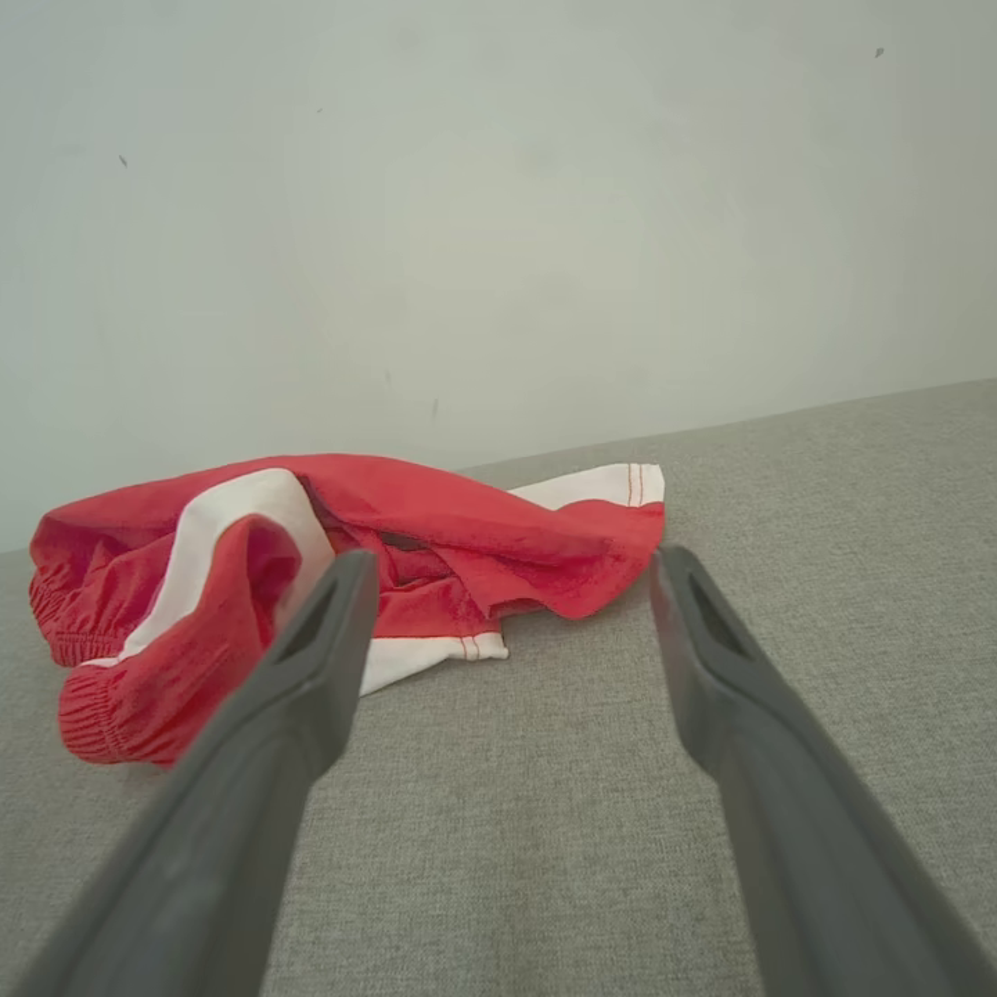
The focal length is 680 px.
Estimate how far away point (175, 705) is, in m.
0.238
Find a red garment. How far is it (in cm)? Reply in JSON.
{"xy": [183, 558], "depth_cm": 25.4}
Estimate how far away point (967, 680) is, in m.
0.227
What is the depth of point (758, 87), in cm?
50.4
